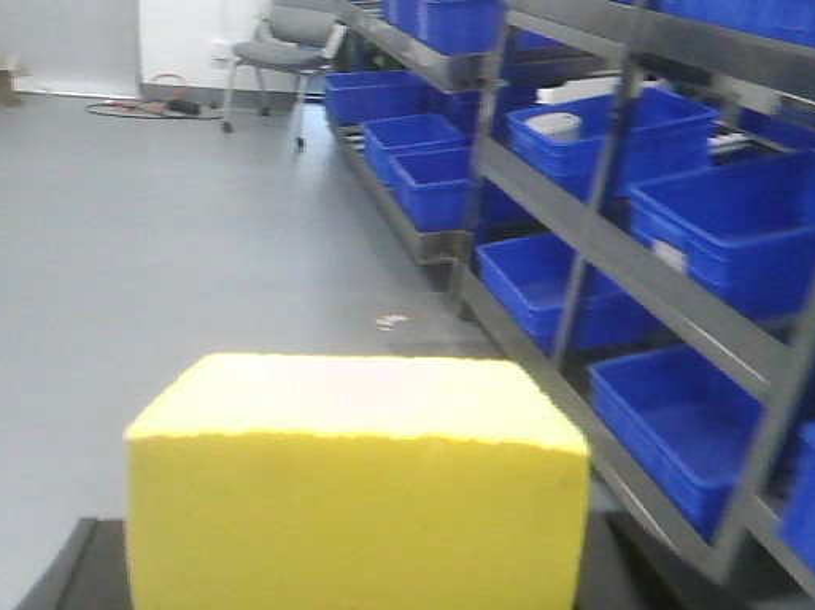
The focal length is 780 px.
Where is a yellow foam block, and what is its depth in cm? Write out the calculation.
Position in the image: (361, 558)
Edge pixels: (127, 557), (580, 557)
Apparent size = 580 - 127 = 453 px
True size ~ 4.9 cm
Distance from the camera = focal length * true size / apparent size = 780 * 4.9 / 453 = 8.4 cm
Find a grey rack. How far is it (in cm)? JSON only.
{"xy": [594, 207], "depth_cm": 174.1}
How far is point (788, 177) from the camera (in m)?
1.670
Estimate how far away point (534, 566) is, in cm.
8.4
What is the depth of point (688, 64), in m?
1.424
